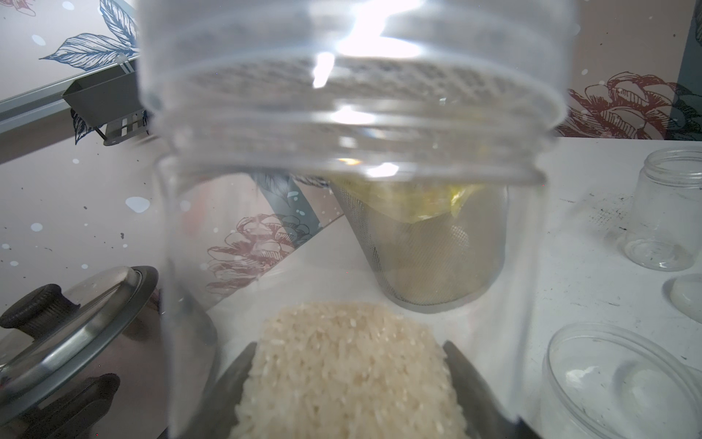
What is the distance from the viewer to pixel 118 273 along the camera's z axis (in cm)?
33.2

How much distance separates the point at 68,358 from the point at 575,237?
620 mm

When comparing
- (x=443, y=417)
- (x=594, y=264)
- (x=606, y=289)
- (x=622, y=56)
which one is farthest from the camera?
(x=622, y=56)

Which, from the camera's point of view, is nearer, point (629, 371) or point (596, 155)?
point (629, 371)

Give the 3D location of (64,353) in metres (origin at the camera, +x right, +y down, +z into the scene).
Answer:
(-0.284, 0.130, 0.246)

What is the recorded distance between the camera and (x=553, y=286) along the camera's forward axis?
1.014 ft

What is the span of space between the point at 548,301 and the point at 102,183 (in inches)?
27.69

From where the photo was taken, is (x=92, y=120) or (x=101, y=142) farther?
(x=101, y=142)

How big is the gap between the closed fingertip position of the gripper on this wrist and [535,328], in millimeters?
289

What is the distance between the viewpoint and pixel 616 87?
19.43 inches

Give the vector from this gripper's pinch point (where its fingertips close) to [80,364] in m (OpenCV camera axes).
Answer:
(-0.266, 0.089, 0.148)

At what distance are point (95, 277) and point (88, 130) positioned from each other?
0.237 metres

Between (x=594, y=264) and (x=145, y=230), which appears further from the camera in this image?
(x=145, y=230)

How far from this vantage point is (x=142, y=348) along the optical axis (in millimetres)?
294

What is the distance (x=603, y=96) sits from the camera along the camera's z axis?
51.7cm

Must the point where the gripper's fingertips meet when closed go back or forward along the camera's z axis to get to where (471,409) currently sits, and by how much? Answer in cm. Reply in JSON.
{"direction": "back", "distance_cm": 2.9}

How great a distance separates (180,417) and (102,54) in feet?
1.715

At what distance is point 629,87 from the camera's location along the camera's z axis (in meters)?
0.479

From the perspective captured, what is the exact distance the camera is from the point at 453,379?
72 mm

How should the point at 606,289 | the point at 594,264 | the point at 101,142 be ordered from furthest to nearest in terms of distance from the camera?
1. the point at 101,142
2. the point at 594,264
3. the point at 606,289

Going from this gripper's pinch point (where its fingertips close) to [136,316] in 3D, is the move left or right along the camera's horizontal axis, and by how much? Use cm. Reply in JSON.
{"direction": "left", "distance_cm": 25.0}

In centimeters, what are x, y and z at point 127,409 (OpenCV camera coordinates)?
(-25.0, 20.5, 27.7)

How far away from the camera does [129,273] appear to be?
0.330m

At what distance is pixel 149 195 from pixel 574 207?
0.745 meters

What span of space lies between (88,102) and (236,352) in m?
0.321

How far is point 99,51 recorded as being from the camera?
0.393 meters

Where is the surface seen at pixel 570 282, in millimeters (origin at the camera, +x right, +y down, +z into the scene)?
(274, 79, 304)
